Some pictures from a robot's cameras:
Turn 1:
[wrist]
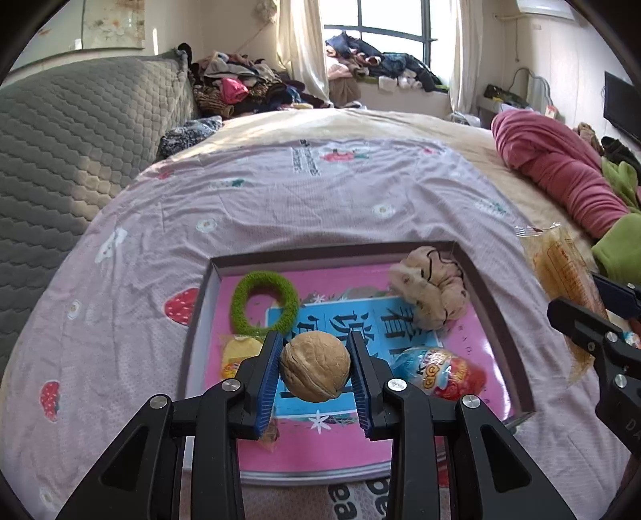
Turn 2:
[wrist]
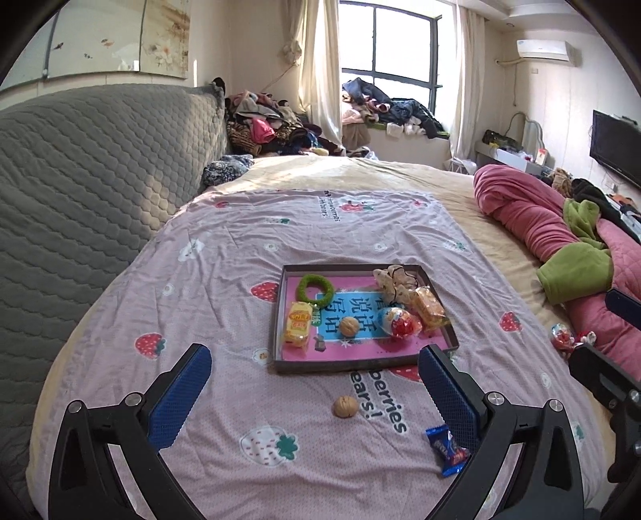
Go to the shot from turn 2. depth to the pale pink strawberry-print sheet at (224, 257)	578 mm.
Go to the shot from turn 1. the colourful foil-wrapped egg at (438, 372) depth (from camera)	150 mm.
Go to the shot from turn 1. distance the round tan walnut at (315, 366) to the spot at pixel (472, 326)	212 mm.
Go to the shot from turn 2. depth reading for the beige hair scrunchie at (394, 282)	466 mm.
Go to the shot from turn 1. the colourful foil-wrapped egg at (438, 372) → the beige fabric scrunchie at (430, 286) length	81 mm.
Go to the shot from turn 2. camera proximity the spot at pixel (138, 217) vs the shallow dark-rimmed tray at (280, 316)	The shallow dark-rimmed tray at (280, 316).
